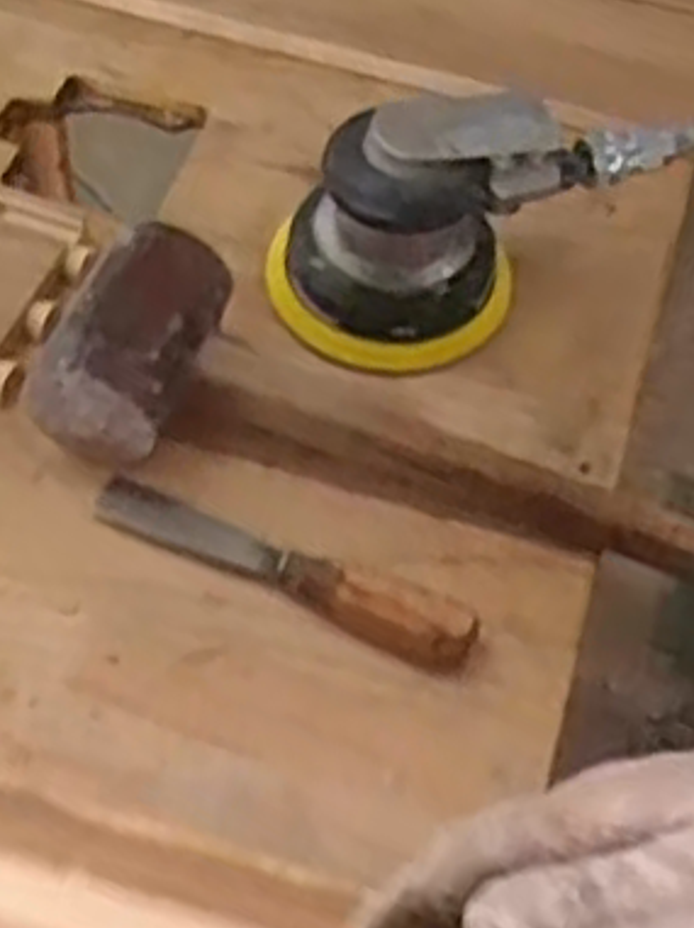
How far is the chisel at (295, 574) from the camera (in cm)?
59.4
